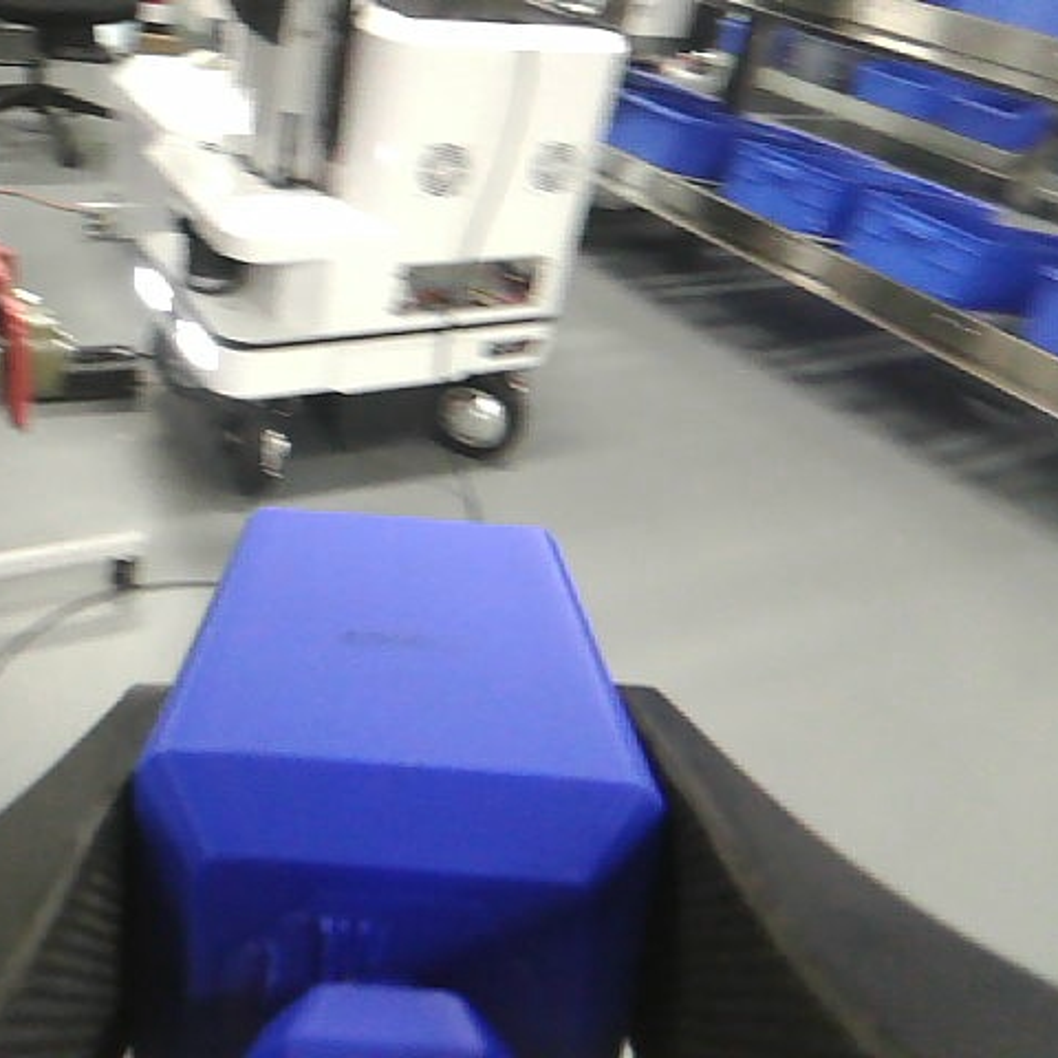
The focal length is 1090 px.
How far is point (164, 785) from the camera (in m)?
0.092
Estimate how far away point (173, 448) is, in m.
2.063
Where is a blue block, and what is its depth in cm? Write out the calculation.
Location: (395, 772)
Endpoints: (133, 782), (657, 782)
Size in the image = 657 - 133 = 524 px
True size: about 4.5 cm
Depth = focal length * true size / size in the image = 1090 * 4.5 / 524 = 9.4 cm
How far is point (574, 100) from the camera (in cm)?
181.8
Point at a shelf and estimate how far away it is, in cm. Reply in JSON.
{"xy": [926, 331], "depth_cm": 236.0}
